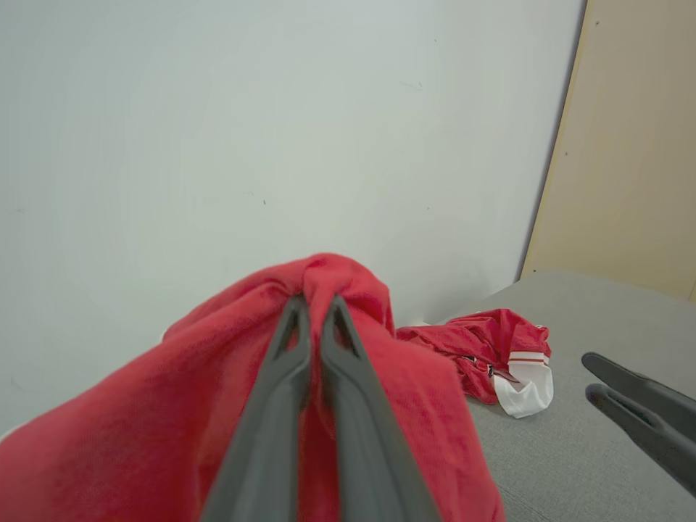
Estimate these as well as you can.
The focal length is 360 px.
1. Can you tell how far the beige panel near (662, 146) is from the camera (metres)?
Approximately 1.289 metres.
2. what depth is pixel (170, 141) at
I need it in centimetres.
I'd say 50.1 centimetres.
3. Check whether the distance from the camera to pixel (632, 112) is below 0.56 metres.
No
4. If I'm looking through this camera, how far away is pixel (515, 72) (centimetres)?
Close to 121.0 centimetres.
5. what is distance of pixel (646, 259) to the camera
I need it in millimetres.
Looks like 1384 millimetres.
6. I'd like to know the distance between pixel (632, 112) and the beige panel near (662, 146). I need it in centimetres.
~15.2 centimetres
